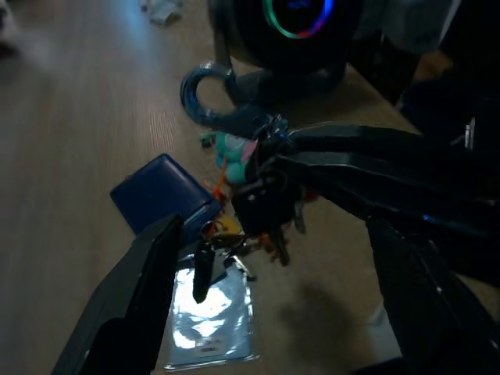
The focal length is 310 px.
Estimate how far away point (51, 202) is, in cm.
29.1
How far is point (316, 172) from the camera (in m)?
0.11
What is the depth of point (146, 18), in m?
0.56
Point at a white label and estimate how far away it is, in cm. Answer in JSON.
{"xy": [208, 347], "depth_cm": 20.7}
